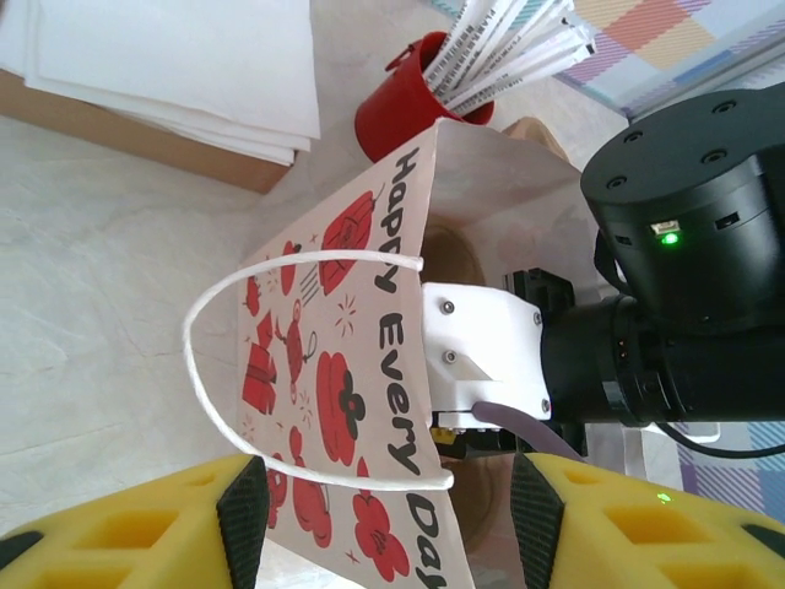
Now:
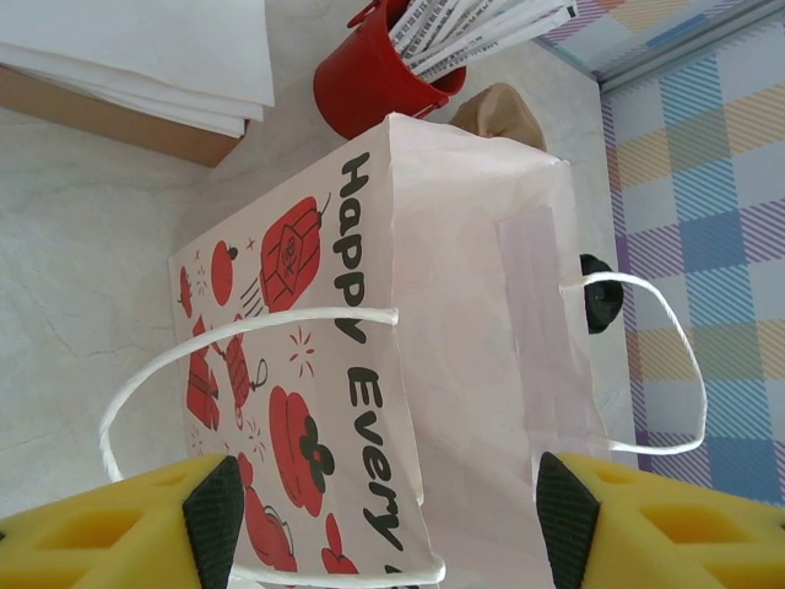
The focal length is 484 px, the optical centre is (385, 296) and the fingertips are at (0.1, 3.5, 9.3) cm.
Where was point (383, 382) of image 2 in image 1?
[405, 321]
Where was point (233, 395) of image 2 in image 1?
[290, 373]
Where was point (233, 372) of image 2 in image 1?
[291, 351]
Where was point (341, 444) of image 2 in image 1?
[371, 388]
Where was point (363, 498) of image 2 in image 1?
[388, 434]
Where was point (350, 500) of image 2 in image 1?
[377, 439]
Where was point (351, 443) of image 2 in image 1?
[378, 385]
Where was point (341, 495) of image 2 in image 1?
[370, 436]
